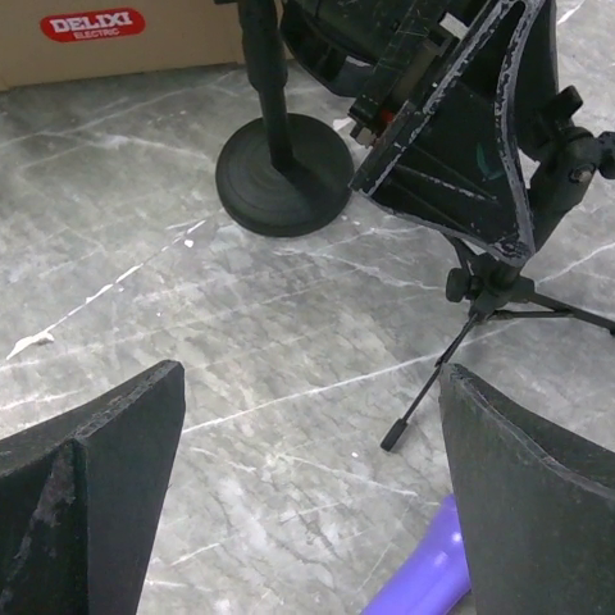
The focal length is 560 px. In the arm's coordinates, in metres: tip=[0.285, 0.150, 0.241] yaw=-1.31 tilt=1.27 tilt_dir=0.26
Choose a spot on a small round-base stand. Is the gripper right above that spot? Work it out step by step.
Small round-base stand: at (285, 169)
Going straight down, the gripper lands at: (329, 471)
Offset right in the image ≈ -0.034 m
Offset up in the image ≈ 0.223 m
Image right, in the arm's axes = (cos(yaw), sin(yaw)) = (cos(-1.31), sin(-1.31)) = (0.258, -0.966)
Image up, in the arm's axes = (-sin(yaw), cos(yaw)) = (0.966, 0.258)
Move = offset right × image right + offset up × image up = -0.034 × (0.258, -0.966) + 0.223 × (0.966, 0.258) = (0.207, 0.090) m
Goal = tip + move = (0.285, 0.150) + (0.207, 0.090) = (0.492, 0.240) m
Length of the move = √(0.207² + 0.090²) = 0.226 m
Lined up (within 0.02 m)? 0.226 ≥ 0.02, so no
